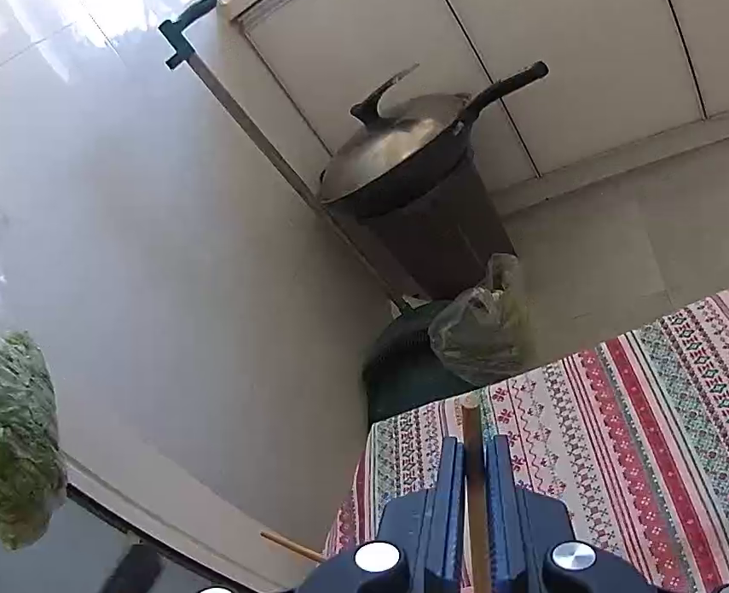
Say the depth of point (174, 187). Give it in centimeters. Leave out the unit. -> 75.7
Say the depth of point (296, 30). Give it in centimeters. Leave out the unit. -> 98.4
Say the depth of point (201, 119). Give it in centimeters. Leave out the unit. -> 84.7
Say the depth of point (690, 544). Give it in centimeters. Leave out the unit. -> 29.4
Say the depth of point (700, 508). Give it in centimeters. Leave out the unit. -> 30.6
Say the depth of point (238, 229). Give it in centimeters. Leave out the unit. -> 85.5
